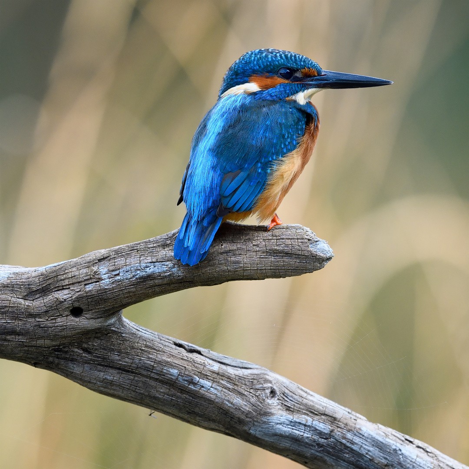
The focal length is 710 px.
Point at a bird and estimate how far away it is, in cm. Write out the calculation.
Pixel: (252, 144)
Opposite edges: (177, 259), (308, 58)
Apparent size = sqrt((308 - 177)**2 + (259 - 58)**2) = 240 px
Real size ~ 10.8 cm
Depth = focal length * real size / apparent size = 710 * 10.8 / 240 = 32.0 cm
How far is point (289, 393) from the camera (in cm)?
31.7
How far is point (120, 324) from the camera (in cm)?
30.7
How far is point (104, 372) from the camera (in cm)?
30.7
